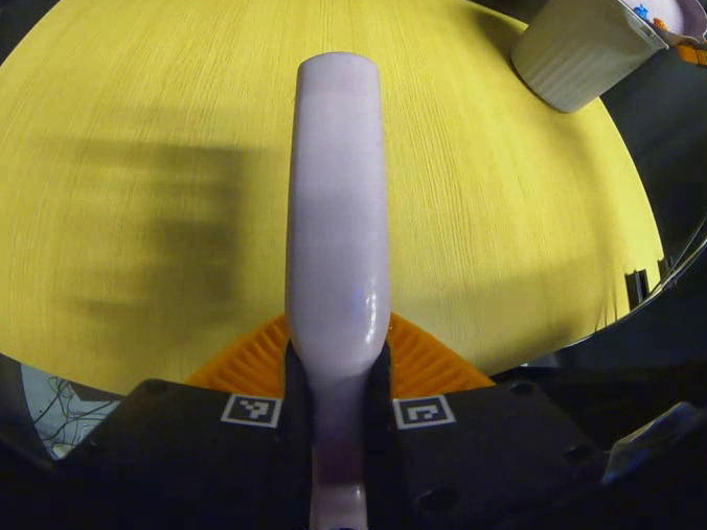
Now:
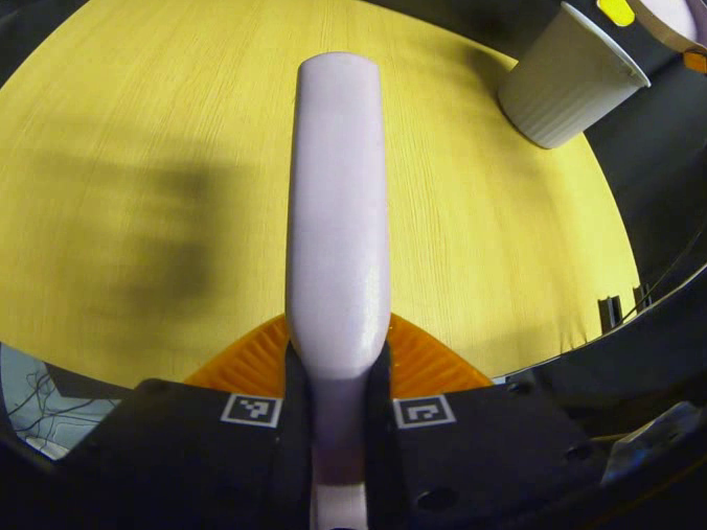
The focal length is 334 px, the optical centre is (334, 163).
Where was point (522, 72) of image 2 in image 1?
[534, 35]
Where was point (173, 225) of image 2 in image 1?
[171, 217]
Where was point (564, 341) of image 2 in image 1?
[593, 316]
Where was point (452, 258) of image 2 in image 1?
[476, 235]
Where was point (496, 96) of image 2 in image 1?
[509, 60]
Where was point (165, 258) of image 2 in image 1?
[166, 253]
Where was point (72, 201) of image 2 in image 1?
[65, 198]
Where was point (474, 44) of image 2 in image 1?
[482, 8]
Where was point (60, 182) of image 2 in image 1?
[51, 179]
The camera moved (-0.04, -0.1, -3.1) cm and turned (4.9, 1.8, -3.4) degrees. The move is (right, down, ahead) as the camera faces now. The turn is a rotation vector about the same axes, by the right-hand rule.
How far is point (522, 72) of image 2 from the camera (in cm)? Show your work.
Match in image 1: (534, 35)
Lens distortion: too large to triangulate
Estimated depth ~ 53.6 cm
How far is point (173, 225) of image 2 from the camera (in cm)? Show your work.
Match in image 1: (171, 217)
Lens distortion: too large to triangulate
Estimated depth ~ 28.3 cm
